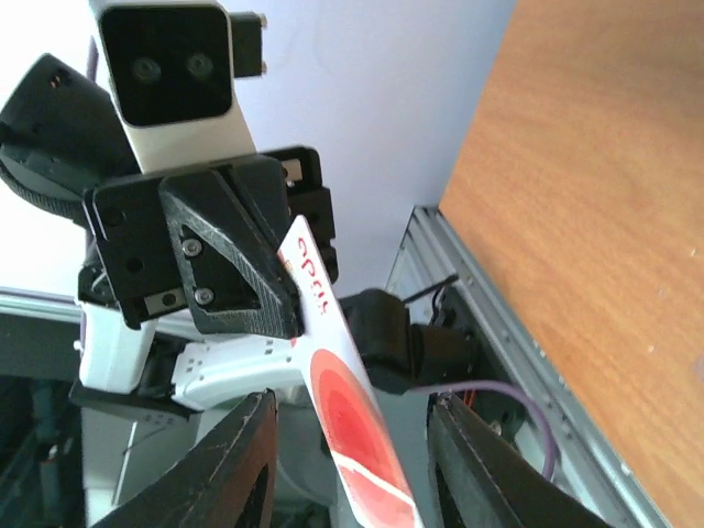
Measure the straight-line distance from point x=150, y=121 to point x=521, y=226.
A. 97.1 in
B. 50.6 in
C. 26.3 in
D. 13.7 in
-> D
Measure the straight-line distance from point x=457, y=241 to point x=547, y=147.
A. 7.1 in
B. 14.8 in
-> A
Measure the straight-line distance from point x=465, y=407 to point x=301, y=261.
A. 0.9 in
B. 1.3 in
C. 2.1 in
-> C
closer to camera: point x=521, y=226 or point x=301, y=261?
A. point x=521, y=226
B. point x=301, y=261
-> B
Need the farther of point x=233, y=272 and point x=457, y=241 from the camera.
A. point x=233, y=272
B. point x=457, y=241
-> B
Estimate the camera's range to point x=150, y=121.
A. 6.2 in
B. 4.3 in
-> A
